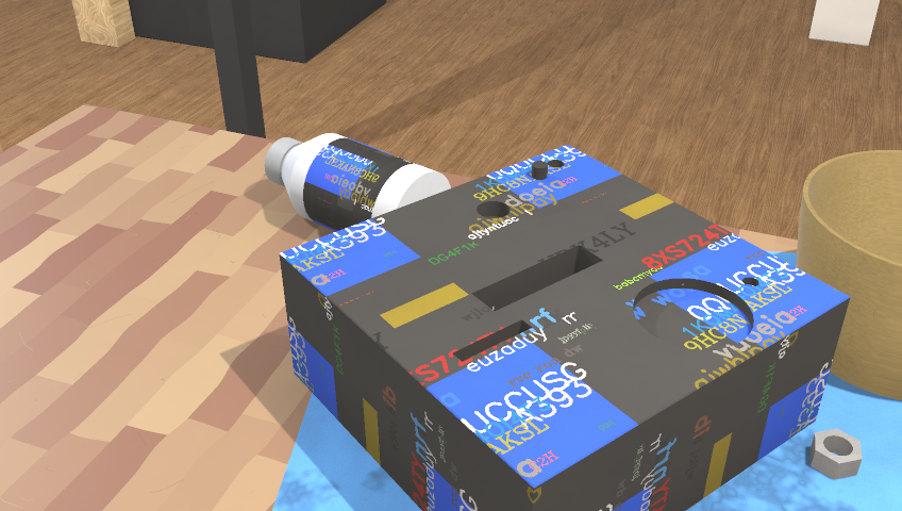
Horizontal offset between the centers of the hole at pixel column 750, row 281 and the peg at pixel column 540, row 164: 0.13 m
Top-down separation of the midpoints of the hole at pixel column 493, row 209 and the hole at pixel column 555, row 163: 0.06 m
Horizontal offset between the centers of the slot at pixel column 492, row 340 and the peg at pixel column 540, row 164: 0.14 m
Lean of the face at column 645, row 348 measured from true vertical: 90 degrees
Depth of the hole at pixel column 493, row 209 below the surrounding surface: 0.01 m
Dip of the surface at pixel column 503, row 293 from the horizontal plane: 90 degrees
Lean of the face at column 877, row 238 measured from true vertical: 9 degrees
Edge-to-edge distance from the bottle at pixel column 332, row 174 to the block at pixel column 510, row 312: 0.04 m
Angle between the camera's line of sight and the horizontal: 34 degrees
